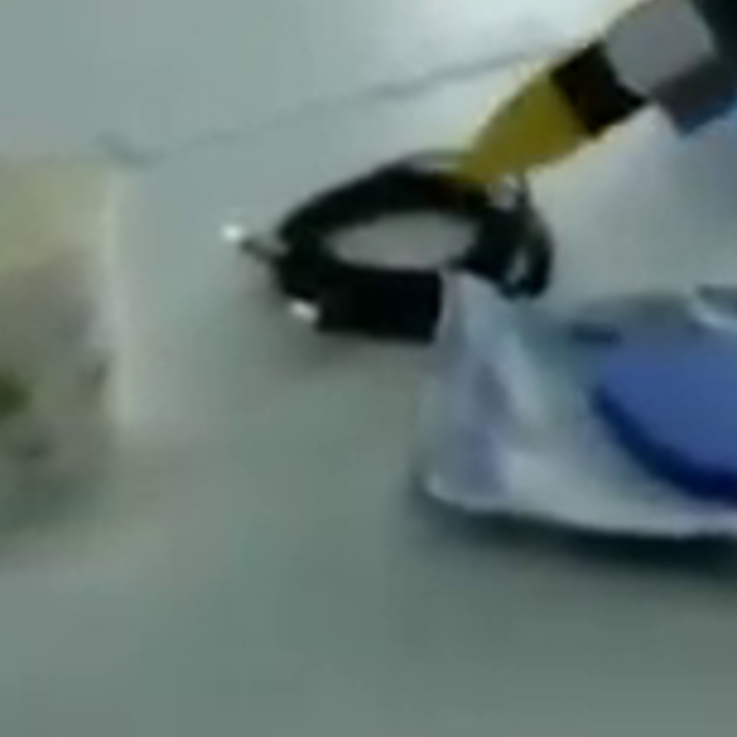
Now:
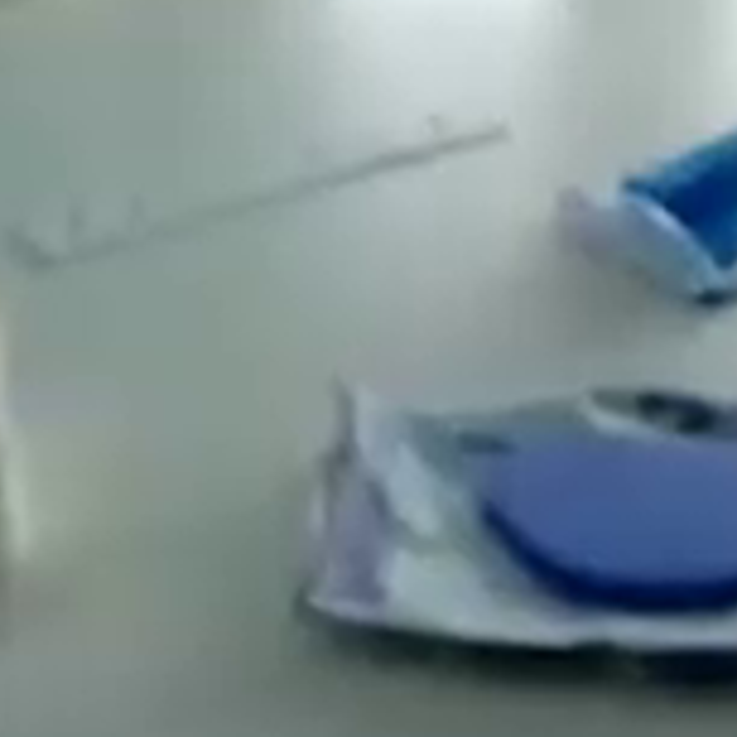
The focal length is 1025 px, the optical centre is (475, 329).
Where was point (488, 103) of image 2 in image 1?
[585, 12]
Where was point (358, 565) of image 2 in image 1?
[474, 455]
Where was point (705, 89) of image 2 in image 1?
out of view
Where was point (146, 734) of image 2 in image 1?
[256, 623]
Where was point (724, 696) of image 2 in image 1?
out of view
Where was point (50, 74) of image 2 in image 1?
out of view
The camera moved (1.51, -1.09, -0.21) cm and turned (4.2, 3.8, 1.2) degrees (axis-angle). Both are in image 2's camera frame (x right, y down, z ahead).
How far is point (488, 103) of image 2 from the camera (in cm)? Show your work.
Match in image 1: (585, 12)
Lens distortion: too large to triangulate
Depth ≈ 64.7 cm
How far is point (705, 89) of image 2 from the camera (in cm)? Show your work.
Match in image 1: out of view, so can't triangulate
Depth ≈ 69.6 cm
